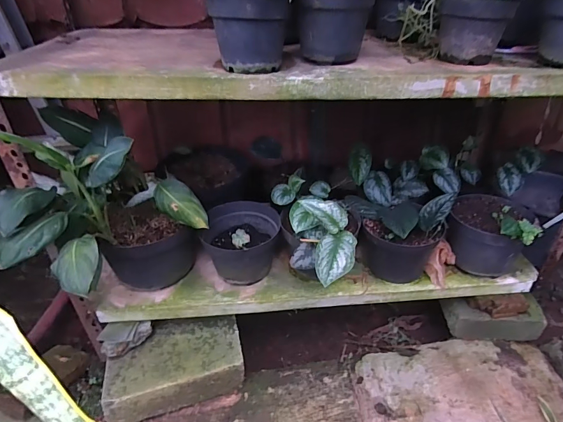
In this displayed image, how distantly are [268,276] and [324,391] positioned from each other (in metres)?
0.270

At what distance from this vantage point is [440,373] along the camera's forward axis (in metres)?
0.782

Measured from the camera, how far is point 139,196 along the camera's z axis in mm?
723

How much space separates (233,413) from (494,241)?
2.101 ft

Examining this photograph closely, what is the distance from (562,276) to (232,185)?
3.432ft

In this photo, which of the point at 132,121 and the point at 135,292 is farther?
the point at 132,121

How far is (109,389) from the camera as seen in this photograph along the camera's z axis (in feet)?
2.332

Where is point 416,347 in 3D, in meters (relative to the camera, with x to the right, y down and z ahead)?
(0.326, 0.327, 0.848)

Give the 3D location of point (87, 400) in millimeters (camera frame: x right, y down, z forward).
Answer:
(-410, 403, 805)

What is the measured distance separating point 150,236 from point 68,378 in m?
0.356

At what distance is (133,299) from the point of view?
0.789m

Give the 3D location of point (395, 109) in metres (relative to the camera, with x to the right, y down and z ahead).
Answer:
(0.352, -0.312, 1.088)

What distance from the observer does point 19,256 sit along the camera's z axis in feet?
1.676

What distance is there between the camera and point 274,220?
0.851 metres

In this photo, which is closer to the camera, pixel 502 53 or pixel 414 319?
pixel 502 53

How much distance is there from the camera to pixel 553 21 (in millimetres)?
569

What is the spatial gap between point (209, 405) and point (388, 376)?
1.263 ft

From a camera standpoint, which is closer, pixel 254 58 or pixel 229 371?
pixel 254 58

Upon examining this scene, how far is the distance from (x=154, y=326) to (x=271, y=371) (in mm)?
284

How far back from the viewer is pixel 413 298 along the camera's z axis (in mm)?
793

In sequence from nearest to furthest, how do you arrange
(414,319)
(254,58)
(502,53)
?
(254,58)
(502,53)
(414,319)

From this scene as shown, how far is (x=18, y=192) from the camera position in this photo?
0.562m

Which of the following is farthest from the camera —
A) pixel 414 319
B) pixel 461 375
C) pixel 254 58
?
pixel 414 319
